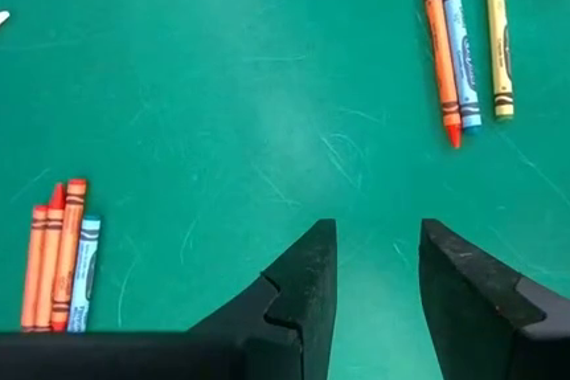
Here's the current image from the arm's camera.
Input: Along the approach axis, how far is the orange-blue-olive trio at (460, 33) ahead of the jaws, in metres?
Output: About 0.132 metres.
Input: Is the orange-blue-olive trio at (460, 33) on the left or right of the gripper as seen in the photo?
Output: Right.
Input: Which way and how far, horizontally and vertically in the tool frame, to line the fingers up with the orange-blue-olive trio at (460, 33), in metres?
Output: Right: 0.048 metres, up: 0.044 metres.
